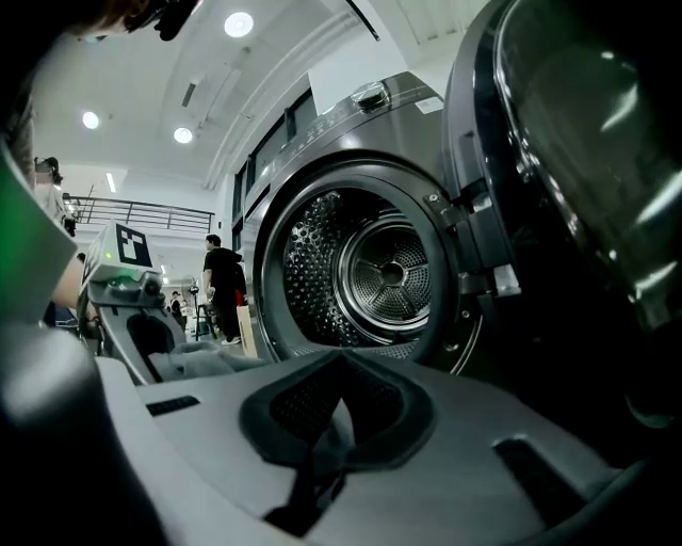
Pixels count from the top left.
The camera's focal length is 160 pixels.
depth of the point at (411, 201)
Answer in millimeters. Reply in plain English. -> The point at (411, 201) lies at roughly 190 mm from the camera.
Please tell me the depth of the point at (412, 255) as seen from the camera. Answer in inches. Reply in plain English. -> The z-distance from the camera to the point at (412, 255) is 24.5 in.
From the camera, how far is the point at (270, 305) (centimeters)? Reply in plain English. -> The z-distance from the camera to the point at (270, 305) is 40.0 cm.
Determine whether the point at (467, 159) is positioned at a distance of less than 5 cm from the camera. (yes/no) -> no
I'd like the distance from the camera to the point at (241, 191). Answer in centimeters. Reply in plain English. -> Along the camera's viewing axis, the point at (241, 191) is 366.7 cm out.
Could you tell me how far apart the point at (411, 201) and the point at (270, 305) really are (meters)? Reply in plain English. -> distance from the point at (411, 201) to the point at (270, 305) is roughly 0.395 m
